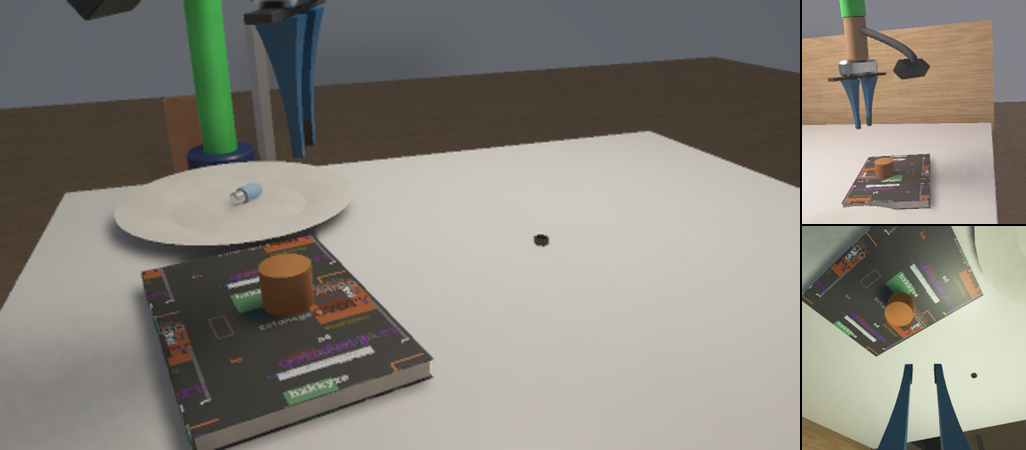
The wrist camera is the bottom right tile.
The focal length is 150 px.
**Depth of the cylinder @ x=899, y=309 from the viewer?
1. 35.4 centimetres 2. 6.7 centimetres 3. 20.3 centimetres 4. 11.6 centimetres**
3. 20.3 centimetres

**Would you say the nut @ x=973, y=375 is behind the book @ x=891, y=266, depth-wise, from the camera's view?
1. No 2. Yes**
2. Yes

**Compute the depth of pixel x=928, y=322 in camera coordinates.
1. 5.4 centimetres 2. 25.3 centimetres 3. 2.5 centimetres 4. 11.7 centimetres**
2. 25.3 centimetres

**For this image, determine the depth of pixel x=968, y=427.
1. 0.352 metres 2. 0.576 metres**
2. 0.576 metres

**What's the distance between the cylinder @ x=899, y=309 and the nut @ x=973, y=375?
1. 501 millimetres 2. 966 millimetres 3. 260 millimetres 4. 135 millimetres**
3. 260 millimetres

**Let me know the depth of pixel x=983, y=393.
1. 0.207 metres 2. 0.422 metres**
2. 0.422 metres

